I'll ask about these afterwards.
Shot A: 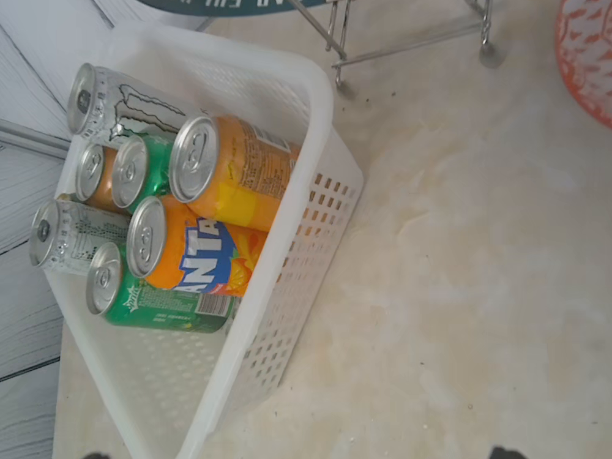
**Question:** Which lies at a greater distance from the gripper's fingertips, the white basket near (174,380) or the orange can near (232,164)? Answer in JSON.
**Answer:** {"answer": "white basket"}

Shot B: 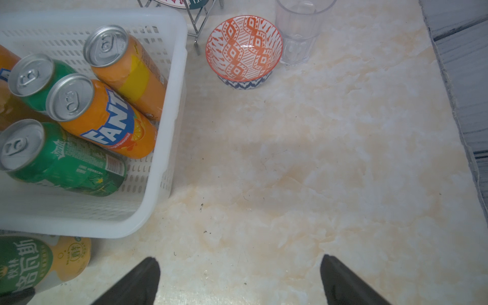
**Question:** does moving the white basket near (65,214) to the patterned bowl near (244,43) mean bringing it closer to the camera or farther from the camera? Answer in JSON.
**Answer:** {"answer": "farther"}

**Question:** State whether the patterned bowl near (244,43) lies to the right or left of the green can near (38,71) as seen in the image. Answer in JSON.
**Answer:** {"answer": "right"}

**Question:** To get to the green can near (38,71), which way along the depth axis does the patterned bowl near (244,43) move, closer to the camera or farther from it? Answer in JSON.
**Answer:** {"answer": "closer"}

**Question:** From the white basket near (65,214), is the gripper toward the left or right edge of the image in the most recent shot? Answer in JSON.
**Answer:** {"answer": "right"}

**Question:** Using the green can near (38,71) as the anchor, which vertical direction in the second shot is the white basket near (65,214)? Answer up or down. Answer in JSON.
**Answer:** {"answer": "down"}

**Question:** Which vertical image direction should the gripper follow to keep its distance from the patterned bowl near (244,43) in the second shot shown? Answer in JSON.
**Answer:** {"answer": "down"}

